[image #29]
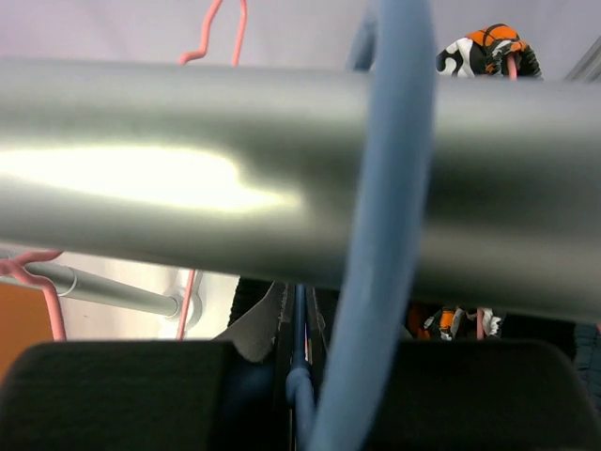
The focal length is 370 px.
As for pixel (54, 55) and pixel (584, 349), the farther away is pixel (54, 55).
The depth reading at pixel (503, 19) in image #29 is 45.4 centimetres.
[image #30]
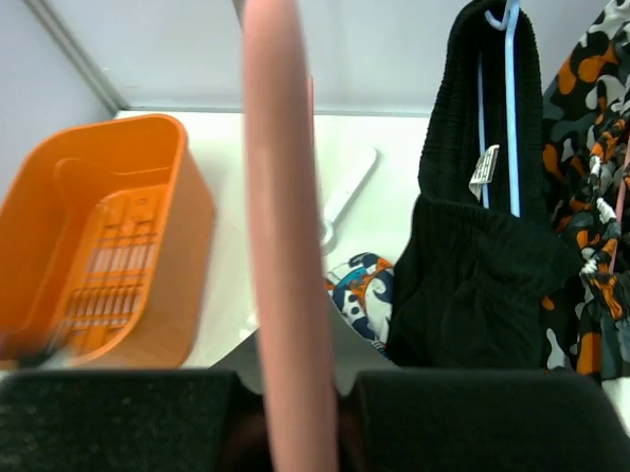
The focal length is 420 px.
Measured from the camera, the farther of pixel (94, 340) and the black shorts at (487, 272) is pixel (94, 340).
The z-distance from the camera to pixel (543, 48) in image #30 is 61.2 centimetres.
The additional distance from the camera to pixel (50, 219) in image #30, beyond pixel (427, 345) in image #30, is 21.5 centimetres.
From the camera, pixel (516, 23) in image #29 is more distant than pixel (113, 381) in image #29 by 42.8 centimetres.
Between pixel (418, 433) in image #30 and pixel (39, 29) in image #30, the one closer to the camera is pixel (418, 433) in image #30.
